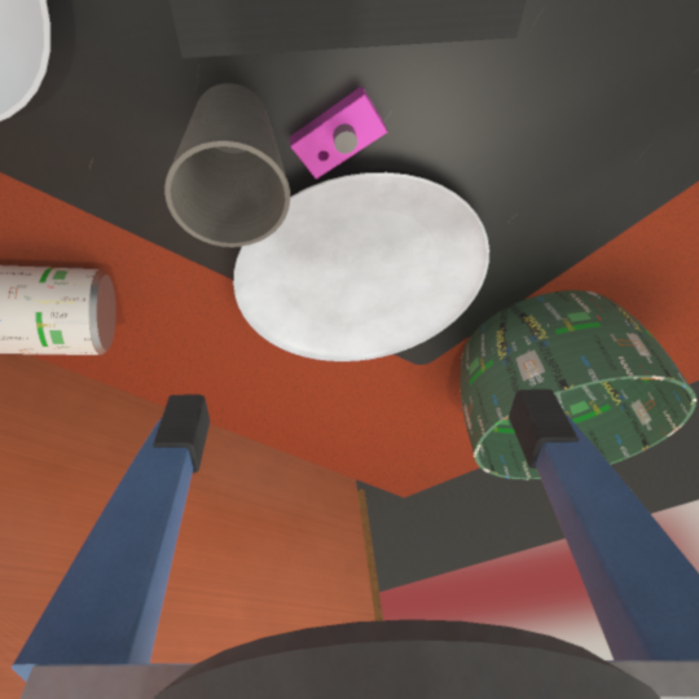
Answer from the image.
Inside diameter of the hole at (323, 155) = 0.9 cm
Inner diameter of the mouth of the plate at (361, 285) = 23.0 cm
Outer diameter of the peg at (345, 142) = 1.6 cm
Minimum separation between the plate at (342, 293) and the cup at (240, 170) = 3.8 cm
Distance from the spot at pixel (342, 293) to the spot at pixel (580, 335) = 22.5 cm
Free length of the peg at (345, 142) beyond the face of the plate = 1.1 cm
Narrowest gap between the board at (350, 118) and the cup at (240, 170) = 1.5 cm
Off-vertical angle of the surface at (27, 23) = 40°
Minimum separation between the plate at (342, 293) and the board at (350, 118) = 0.5 cm
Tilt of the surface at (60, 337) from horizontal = 13°
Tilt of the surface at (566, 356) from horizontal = 88°
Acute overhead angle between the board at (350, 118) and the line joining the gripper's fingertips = 33°
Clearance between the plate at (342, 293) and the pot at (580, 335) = 4.3 cm
